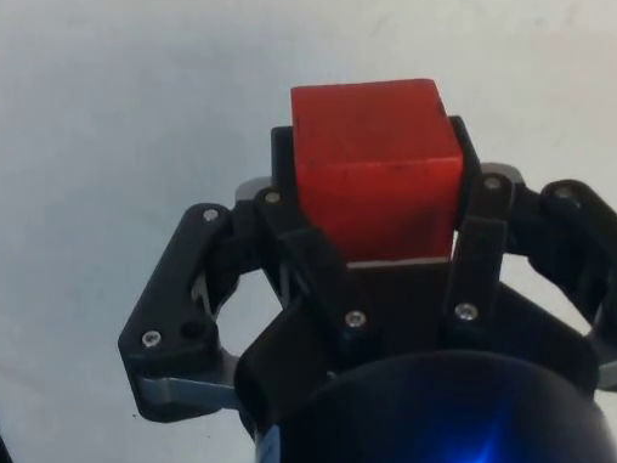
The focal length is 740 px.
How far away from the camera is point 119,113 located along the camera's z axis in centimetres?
43.7

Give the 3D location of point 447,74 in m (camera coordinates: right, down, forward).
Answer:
(0.077, -0.087, 0.419)

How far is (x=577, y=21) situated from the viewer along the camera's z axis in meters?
0.40

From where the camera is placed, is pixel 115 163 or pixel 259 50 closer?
pixel 259 50

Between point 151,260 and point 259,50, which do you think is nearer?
point 259,50

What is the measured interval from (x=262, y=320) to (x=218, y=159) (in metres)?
0.14

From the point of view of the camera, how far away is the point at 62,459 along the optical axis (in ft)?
2.18

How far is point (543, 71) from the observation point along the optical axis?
0.42 metres

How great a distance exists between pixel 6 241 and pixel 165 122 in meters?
0.15

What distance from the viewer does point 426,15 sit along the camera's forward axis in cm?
39.8

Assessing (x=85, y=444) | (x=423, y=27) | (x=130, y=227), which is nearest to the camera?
(x=423, y=27)

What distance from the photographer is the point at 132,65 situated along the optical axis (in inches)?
16.44

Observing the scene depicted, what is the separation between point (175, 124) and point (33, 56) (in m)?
0.09

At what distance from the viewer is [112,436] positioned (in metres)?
0.64

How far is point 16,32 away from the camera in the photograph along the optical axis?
406mm

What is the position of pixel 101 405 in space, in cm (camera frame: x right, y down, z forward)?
(-17.4, 14.6, 61.3)

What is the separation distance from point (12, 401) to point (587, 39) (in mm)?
509
